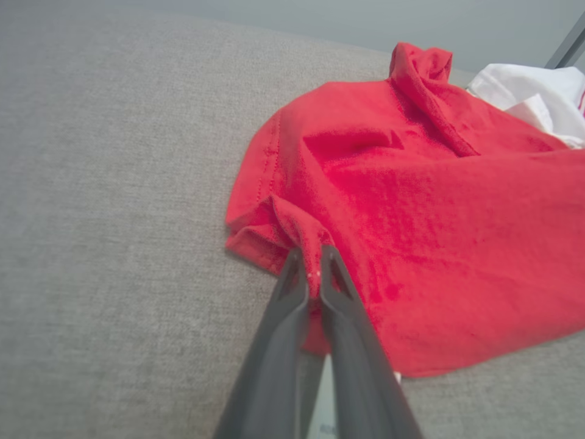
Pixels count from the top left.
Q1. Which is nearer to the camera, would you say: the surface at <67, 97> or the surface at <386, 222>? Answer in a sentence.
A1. The surface at <386, 222> sits closer.

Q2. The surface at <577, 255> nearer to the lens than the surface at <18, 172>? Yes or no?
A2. yes

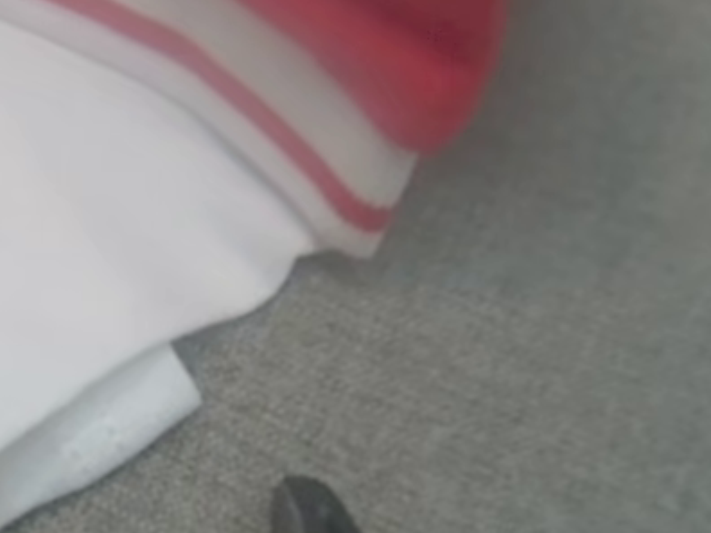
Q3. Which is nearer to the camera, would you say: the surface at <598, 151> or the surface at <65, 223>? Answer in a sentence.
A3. The surface at <65, 223> sits closer.

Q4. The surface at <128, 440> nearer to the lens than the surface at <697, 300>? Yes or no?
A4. yes

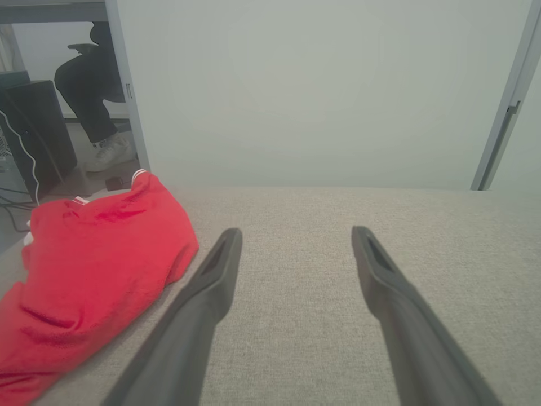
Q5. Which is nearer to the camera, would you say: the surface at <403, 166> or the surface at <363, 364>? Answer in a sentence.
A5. The surface at <363, 364> sits closer.

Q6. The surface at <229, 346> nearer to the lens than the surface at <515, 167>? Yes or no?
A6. yes

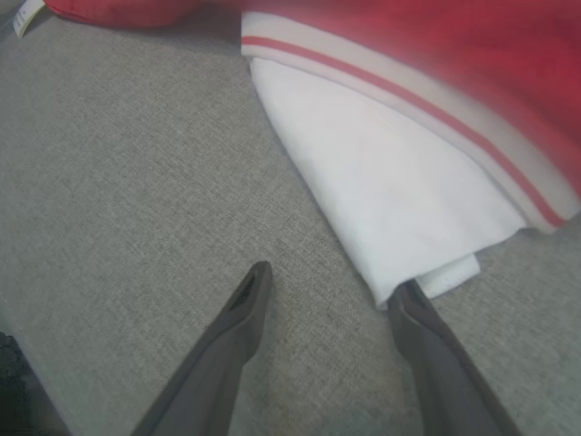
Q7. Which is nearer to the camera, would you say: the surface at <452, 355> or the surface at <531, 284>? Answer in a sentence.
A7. The surface at <452, 355> sits closer.

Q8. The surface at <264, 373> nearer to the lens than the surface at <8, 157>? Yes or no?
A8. yes

